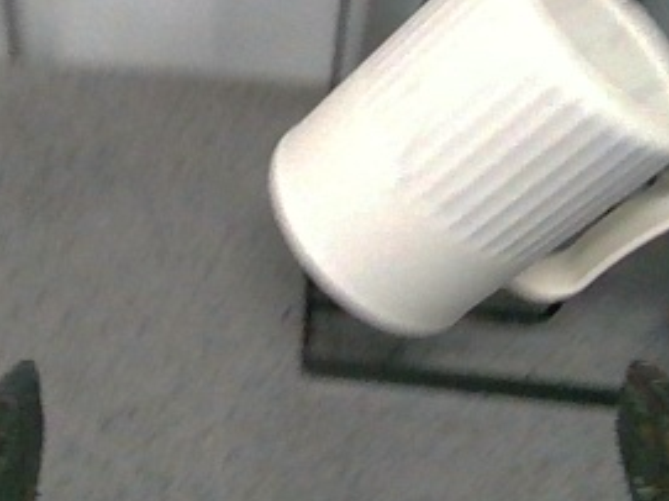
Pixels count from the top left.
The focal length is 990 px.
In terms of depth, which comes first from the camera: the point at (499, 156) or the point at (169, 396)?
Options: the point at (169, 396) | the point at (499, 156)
the point at (499, 156)
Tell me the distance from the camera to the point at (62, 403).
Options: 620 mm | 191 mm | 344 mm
344 mm
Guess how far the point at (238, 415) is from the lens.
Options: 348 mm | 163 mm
348 mm
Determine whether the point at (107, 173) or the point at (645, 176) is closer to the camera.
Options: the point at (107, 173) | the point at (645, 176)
the point at (645, 176)
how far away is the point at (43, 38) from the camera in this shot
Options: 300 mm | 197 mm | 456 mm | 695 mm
456 mm
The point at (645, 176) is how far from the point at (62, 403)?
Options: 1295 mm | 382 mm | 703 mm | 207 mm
207 mm
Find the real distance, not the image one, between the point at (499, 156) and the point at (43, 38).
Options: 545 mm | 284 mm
284 mm
